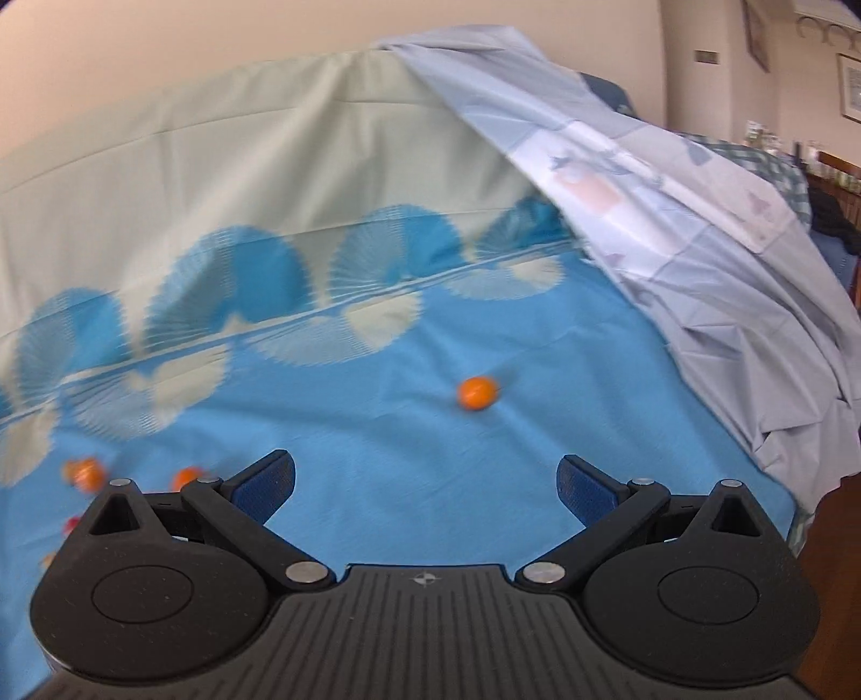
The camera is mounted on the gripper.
Q: Estimate the lone orange's real width, not how big it looks in the image. No need to be exact.
A: Roughly 44 millimetres.
Q: Which one is deeper in the image, the crumpled light-blue cloth or the lone orange?
A: The crumpled light-blue cloth.
